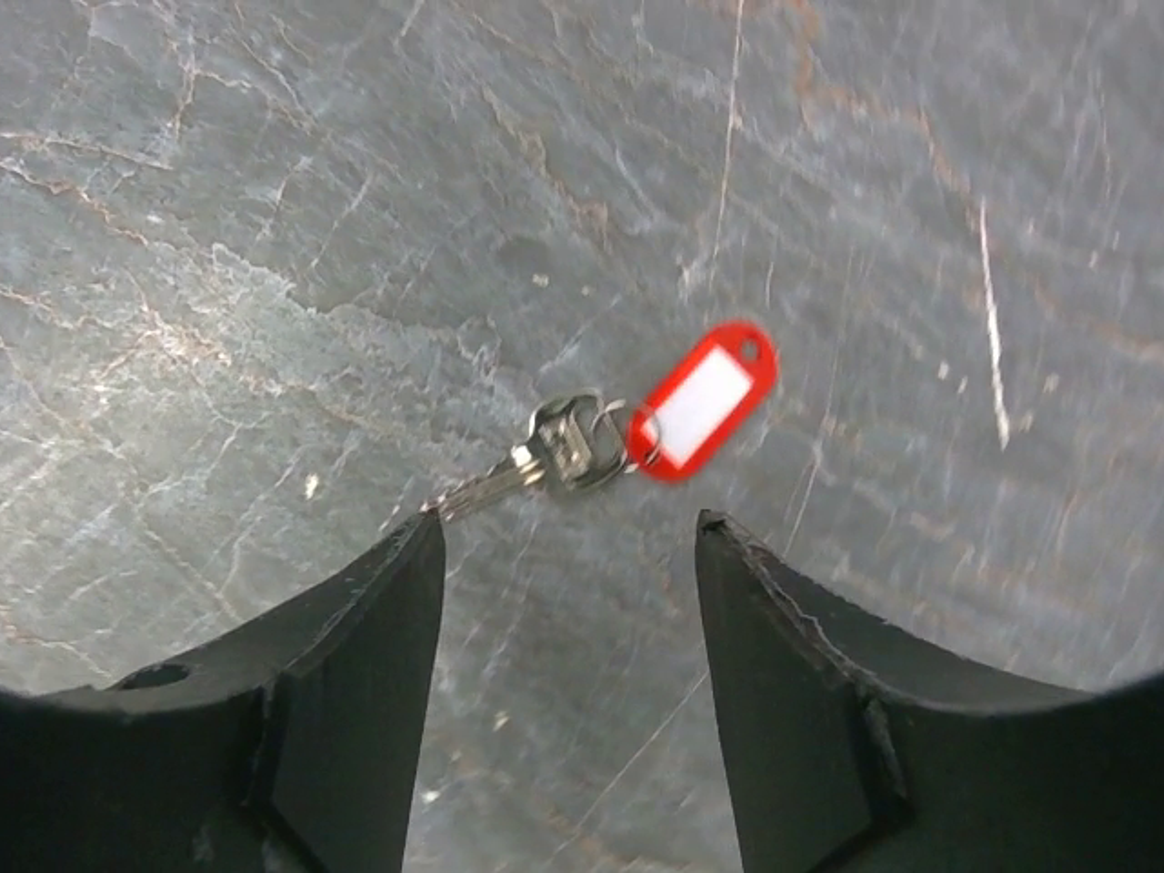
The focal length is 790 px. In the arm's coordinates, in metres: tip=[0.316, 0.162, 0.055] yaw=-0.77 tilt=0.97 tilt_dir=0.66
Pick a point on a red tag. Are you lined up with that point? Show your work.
Red tag: pixel (719, 382)
Going straight down, the gripper lands at: (534, 518)
Error right in the picture ~ 0.047 m
Error up in the picture ~ 0.035 m
Picture right, in the arm's axes = (cos(yaw), sin(yaw)) = (cos(-0.77), sin(-0.77)) = (0.718, -0.696)
Picture up, in the arm's axes = (-sin(yaw), cos(yaw)) = (0.696, 0.718)
Move = error right * picture right + error up * picture up = 0.047 * (0.718, -0.696) + 0.035 * (0.696, 0.718) = (0.058, -0.008) m
Target = tip + move = (0.316, 0.162) + (0.058, -0.008) = (0.374, 0.154) m
Distance to move = sqrt(0.058**2 + (-0.008)**2) = 0.059 m
Lined up (within 0.02 m)? 0.059 >= 0.02, so no
